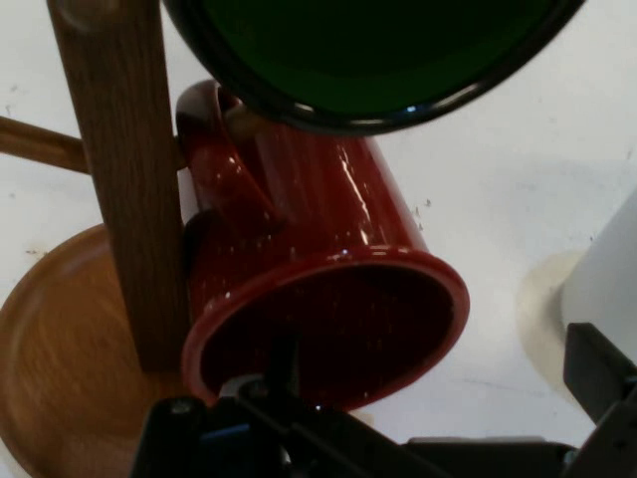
- Could you work out the distance between the post at (129,200) and the green mug at (369,49)?
- 0.090 metres
- distance camera the red mug at (327,229)
- 0.181 metres
- Please tell me whether the green mug at (369,49) or the post at (129,200) is farther from the camera.
- the post
- Could you tell me how far apart pixel (243,206) and the red mug at (327,229) really are?
- 0.027 metres
